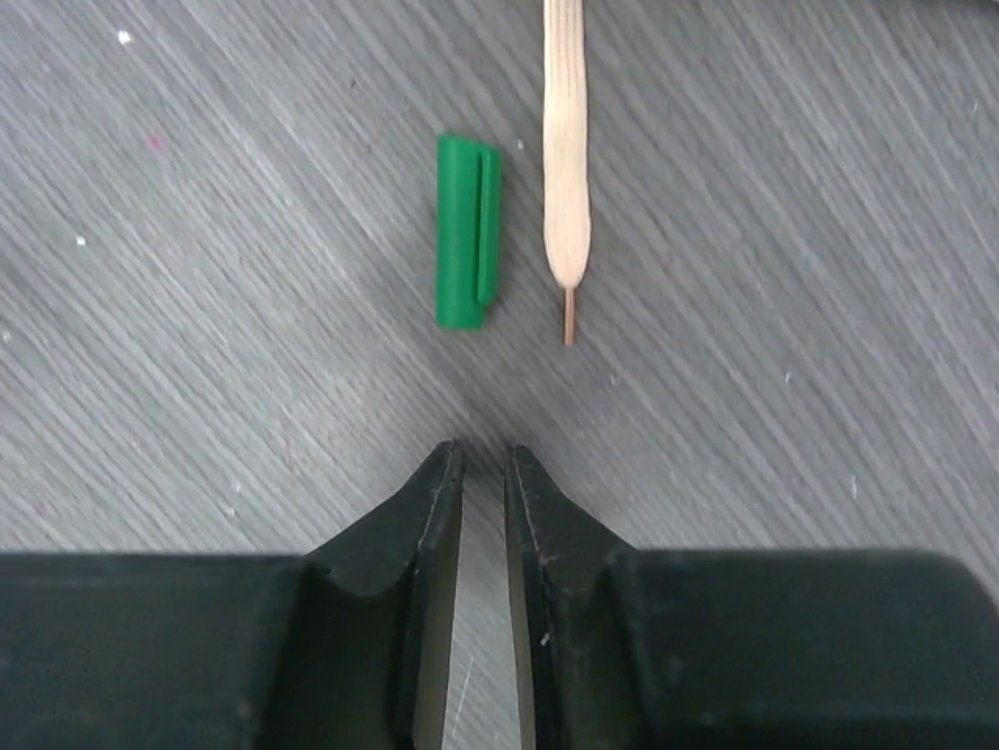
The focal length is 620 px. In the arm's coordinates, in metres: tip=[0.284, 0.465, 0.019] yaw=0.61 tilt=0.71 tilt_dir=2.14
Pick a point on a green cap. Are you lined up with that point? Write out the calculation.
Green cap: at (470, 167)
Where the gripper would land if lowered vertically: (482, 452)
Offset right in the image: about -0.002 m
Offset up in the image: about 0.065 m
Image right, in the arm's axes = (cos(yaw), sin(yaw)) = (cos(0.61), sin(0.61)) = (0.820, 0.573)
Image up, in the arm's axes = (-sin(yaw), cos(yaw)) = (-0.573, 0.820)
Move = offset right * image right + offset up * image up = -0.002 * (0.820, 0.573) + 0.065 * (-0.573, 0.820) = (-0.039, 0.052) m
Target = tip + move = (0.284, 0.465) + (-0.039, 0.052) = (0.245, 0.517) m
Distance to move = sqrt((-0.039)^2 + 0.052^2) = 0.065 m
Lined up (within 0.02 m)? 0.065 >= 0.02, so no
